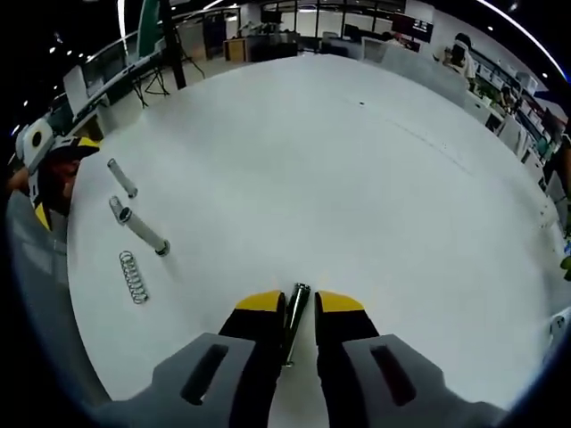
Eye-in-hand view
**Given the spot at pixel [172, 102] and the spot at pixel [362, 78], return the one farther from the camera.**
the spot at pixel [362, 78]

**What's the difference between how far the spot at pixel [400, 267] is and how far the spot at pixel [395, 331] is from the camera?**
about 1.2 inches

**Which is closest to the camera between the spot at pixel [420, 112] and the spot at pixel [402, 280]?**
the spot at pixel [402, 280]

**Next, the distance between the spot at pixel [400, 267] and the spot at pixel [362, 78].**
about 23.1 inches

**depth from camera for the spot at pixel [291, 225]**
about 6.2 inches

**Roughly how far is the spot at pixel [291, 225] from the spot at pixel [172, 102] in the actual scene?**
about 18.9 inches

